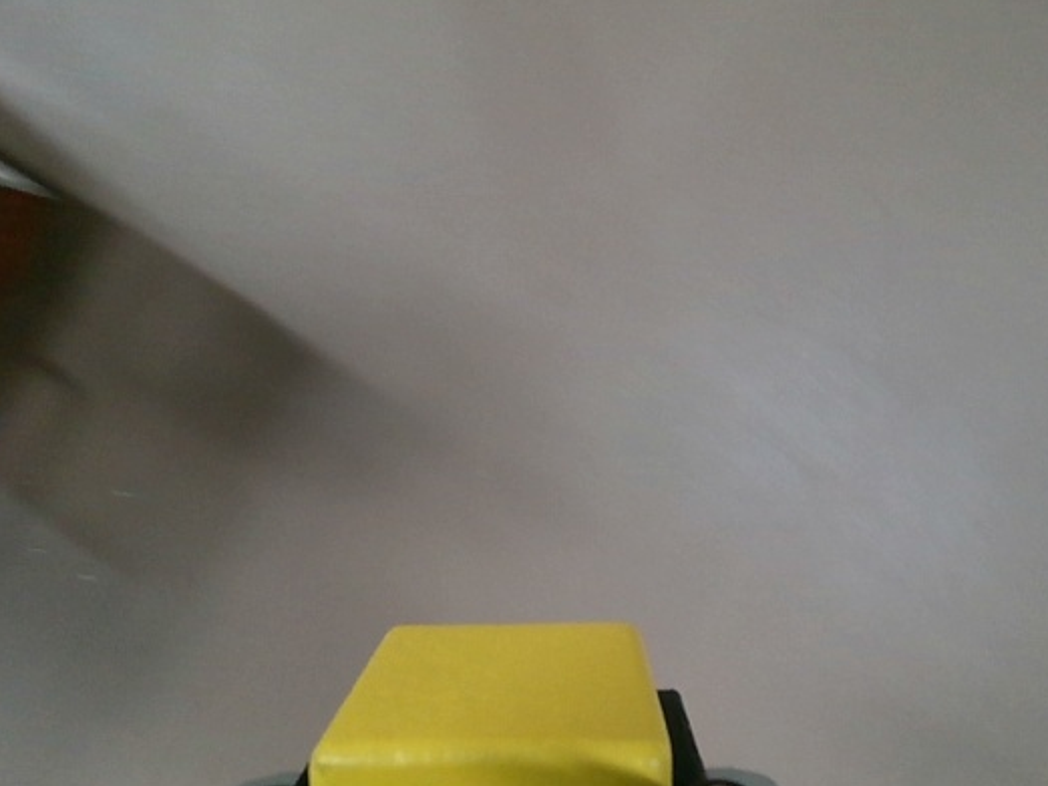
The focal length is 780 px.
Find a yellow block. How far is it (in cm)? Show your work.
Pixel: (491, 766)
Endpoints: (310, 772), (670, 772)
Span in the image = 670 - 310 = 360 px
Real span ≈ 5.0 cm
Depth = focal length × real span / span in the image = 780 × 5.0 / 360 = 10.8 cm
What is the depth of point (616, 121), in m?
0.419
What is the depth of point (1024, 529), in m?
0.440
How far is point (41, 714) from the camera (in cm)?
45.9
